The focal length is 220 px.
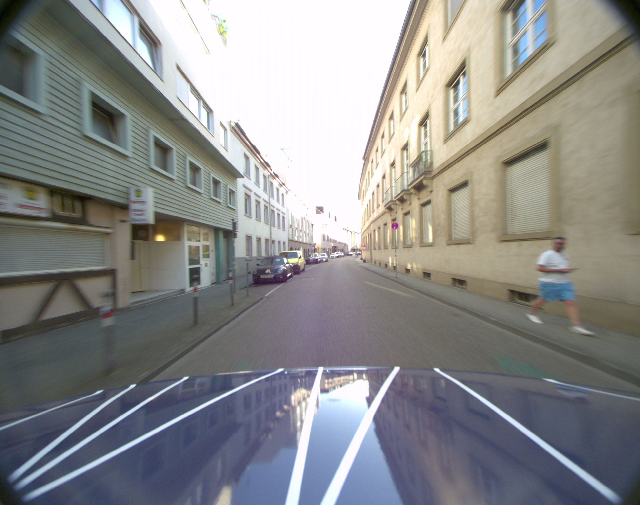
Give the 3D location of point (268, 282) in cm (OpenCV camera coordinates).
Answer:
(-273, 145, 1169)

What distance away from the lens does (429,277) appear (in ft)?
35.5

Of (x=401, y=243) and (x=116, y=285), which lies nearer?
(x=116, y=285)

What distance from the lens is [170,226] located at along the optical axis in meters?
9.12

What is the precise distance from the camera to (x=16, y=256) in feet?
13.7

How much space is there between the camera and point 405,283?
14.3 metres

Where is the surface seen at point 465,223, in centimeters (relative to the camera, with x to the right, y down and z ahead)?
(527, -115, 821)

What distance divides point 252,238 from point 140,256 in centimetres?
876

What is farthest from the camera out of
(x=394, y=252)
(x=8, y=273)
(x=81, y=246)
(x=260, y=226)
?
(x=260, y=226)

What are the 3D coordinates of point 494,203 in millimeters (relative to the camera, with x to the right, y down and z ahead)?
(5039, -1488, 6542)

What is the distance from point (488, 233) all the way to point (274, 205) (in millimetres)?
20011

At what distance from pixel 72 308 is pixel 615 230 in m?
10.7

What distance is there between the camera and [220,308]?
715cm

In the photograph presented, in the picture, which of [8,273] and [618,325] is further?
[8,273]

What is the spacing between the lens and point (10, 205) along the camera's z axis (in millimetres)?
3941

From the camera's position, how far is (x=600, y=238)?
4.00 m

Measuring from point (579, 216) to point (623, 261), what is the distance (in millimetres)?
1058

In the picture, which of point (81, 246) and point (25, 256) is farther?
point (81, 246)

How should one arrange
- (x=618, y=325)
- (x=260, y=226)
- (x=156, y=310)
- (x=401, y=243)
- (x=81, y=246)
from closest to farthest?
(x=618, y=325), (x=81, y=246), (x=156, y=310), (x=401, y=243), (x=260, y=226)

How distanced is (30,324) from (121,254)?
238 centimetres

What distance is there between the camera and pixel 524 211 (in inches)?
225

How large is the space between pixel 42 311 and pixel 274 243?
1929 centimetres

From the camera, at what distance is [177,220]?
826 cm
